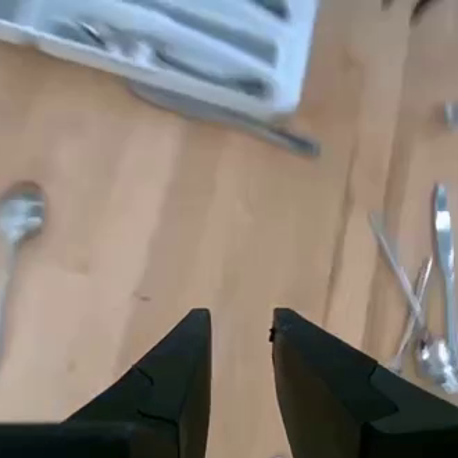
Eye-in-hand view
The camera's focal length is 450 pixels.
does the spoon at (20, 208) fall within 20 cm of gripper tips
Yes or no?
no
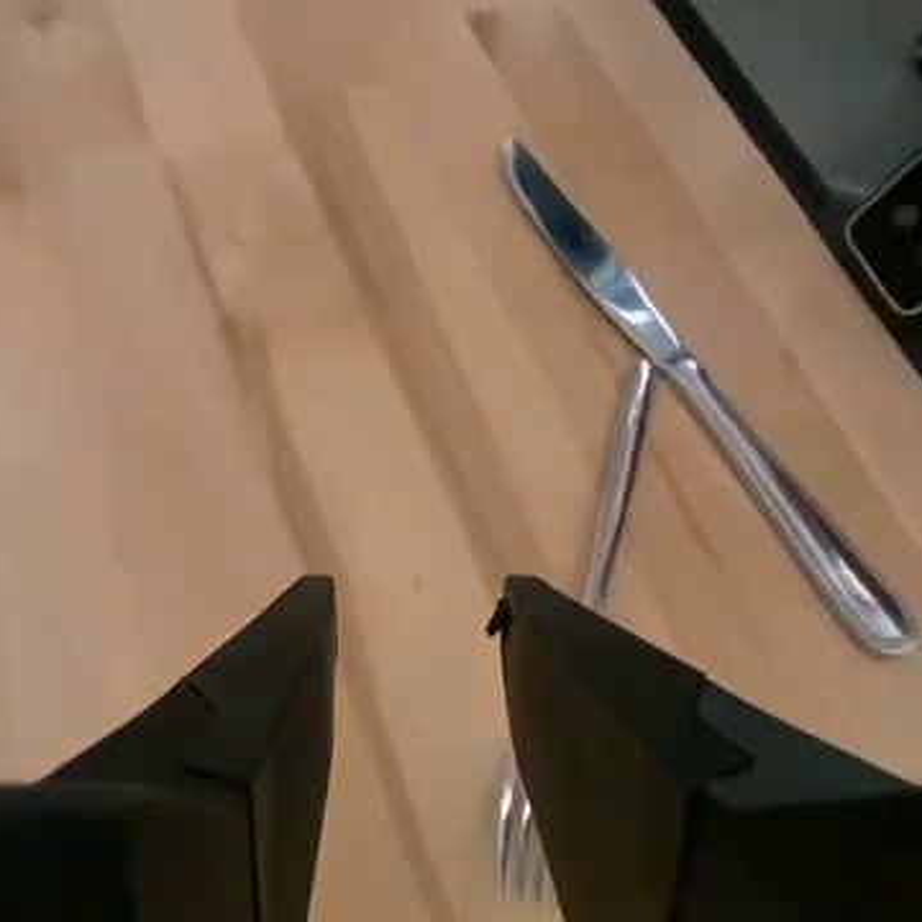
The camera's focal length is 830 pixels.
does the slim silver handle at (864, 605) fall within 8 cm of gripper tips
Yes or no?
no
